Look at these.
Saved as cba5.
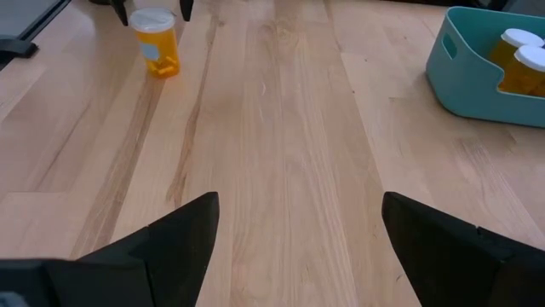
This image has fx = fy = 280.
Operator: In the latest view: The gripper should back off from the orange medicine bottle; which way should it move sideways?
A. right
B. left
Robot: A
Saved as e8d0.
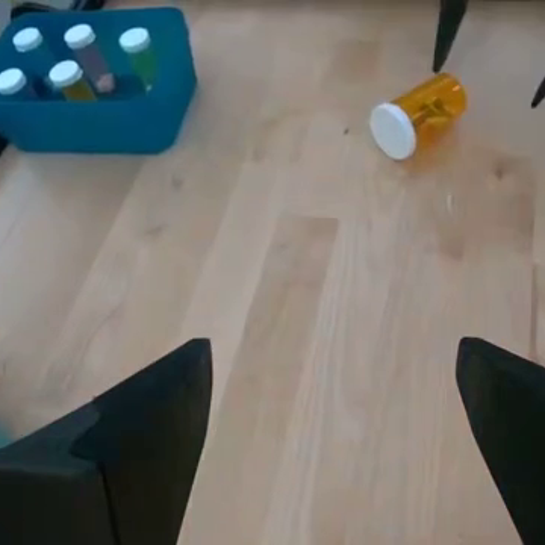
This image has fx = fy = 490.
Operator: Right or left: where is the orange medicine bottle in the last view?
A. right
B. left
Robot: A
